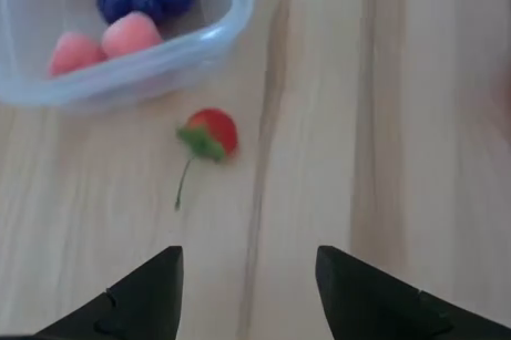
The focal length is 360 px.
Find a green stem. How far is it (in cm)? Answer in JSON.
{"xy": [181, 188], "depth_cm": 18.0}
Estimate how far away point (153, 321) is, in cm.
7.5
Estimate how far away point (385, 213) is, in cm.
17.0
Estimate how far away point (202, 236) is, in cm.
17.7
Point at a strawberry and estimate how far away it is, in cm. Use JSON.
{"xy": [208, 132], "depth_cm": 16.6}
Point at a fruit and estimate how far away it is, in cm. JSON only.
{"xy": [132, 34], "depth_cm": 17.1}
